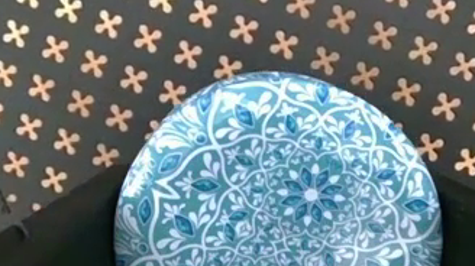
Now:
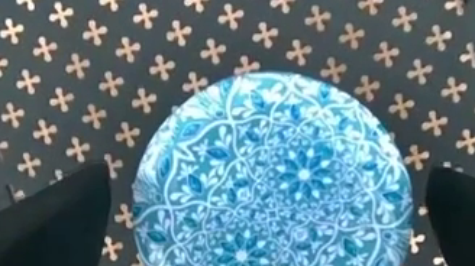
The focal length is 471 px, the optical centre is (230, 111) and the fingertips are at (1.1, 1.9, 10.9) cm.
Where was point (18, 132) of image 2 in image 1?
[37, 144]
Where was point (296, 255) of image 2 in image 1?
out of view
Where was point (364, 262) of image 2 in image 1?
out of view
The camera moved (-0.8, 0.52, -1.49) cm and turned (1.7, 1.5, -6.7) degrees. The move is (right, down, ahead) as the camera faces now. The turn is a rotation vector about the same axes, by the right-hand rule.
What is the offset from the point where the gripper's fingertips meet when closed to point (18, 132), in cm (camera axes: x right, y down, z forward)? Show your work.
Match in image 1: (37, 144)
Lens distortion: small
With the camera's turn undone = (37, 144) rotated by (-1.7, -1.5, 6.7) degrees = (19, 135)
Parallax in y = 135 - 132 = 3 px, too small to triangulate
Estimated depth: about 14.1 cm
Right of the camera = (x - centre x) * depth / focal length = (18 - 230) * 14.1 / 471 = -6.3 cm
Down from the camera = (y - centre y) * depth / focal length = (132 - 111) * 14.1 / 471 = 0.6 cm
From the fingertips = (right, down, depth) - fingertips = (-6.3, 0.6, 14.1) - (1.1, 1.9, 10.9) = (-7.4, -1.3, 3.2) cm
Would closing now pinch that exact spot? no
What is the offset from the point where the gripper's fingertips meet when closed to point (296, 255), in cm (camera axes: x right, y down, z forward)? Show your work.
Match in image 1: out of view, so can't triangulate
Estimated depth: about 10.1 cm
Right of the camera = (x - centre x) * depth / focal length = (296 - 230) * 10.1 / 471 = 1.4 cm
Down from the camera = (y - centre y) * depth / focal length = (255 - 111) * 10.1 / 471 = 3.1 cm
From the fingertips = (right, down, depth) - fingertips = (1.4, 3.1, 10.1) - (1.1, 1.9, 10.9) = (0.3, 1.2, -0.8) cm
Would closing now pinch that exact spot? yes
